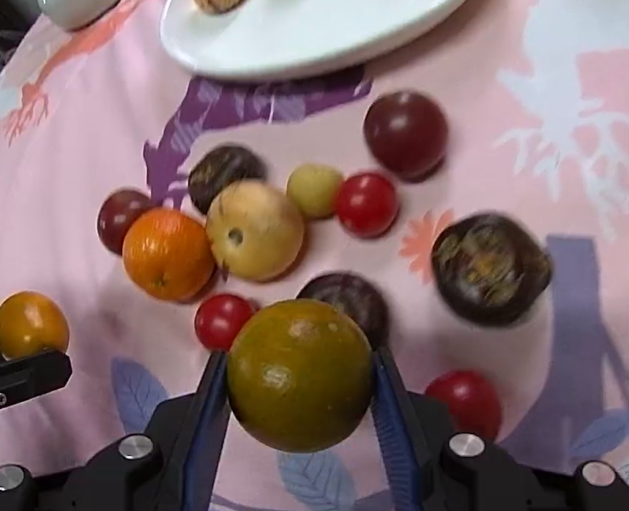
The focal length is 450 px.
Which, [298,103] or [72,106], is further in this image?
[72,106]

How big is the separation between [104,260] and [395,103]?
199mm

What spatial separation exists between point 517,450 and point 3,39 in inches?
59.79

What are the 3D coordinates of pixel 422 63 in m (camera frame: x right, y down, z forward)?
(0.063, -0.110, 0.238)

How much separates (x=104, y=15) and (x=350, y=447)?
20.31 inches

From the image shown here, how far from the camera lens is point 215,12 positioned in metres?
0.318

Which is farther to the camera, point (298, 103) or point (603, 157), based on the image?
point (298, 103)

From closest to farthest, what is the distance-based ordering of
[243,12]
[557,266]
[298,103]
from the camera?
[557,266], [298,103], [243,12]

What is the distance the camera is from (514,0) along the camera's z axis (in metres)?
0.234

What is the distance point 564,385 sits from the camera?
154mm

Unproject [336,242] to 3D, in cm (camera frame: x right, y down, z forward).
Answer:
(1.0, -0.6, 21.4)

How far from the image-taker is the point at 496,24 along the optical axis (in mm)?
231

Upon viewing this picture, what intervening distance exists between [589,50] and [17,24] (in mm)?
1637

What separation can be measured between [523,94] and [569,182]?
58 mm

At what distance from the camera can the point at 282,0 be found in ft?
0.999

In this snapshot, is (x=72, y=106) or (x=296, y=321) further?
(x=72, y=106)

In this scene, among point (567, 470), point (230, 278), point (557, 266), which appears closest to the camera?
point (567, 470)

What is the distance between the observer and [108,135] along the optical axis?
31.7 centimetres

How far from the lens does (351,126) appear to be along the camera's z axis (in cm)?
23.6

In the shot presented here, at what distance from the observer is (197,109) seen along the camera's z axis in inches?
11.34

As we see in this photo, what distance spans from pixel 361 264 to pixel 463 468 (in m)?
0.139

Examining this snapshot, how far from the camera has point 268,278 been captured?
0.677 feet

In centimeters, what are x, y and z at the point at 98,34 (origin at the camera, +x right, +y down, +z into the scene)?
(-23.4, -24.0, 40.6)
